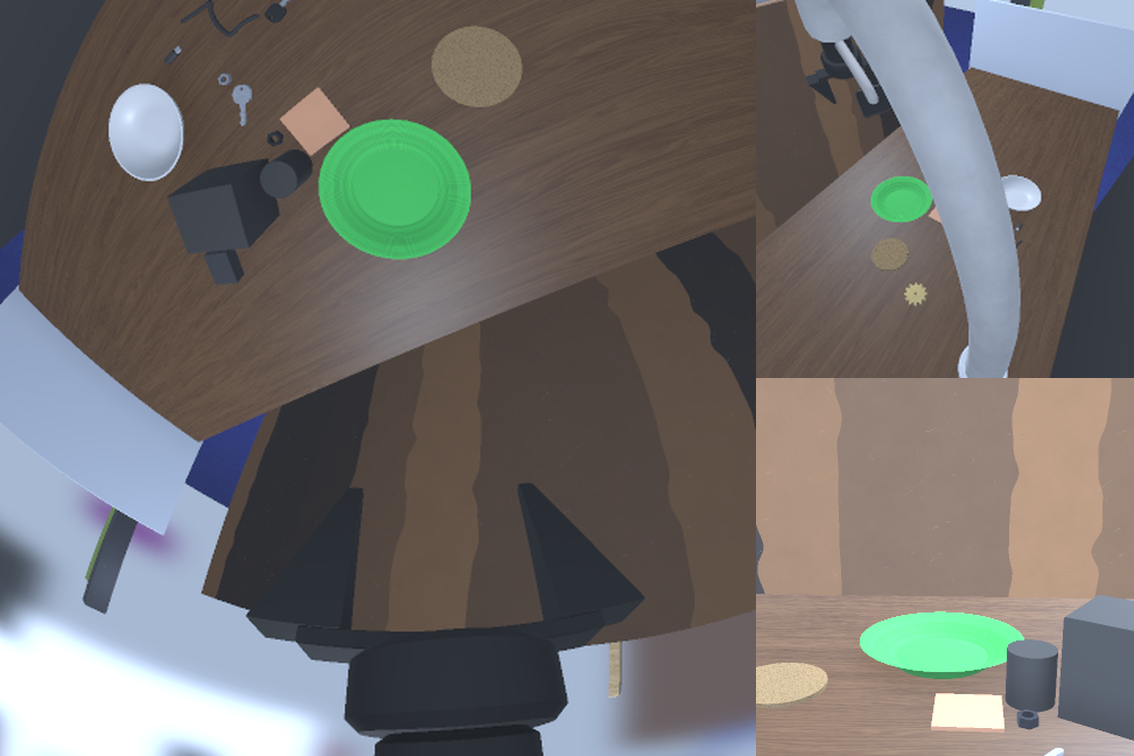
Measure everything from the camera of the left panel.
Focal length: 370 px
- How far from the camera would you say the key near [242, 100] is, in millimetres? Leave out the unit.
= 311
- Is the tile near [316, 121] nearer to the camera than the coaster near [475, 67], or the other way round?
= coaster
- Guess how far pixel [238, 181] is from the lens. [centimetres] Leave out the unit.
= 32.3
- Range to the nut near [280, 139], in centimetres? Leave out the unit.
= 34.1
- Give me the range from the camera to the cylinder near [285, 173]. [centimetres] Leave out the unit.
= 33.5
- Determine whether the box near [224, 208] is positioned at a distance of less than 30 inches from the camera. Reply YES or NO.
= YES
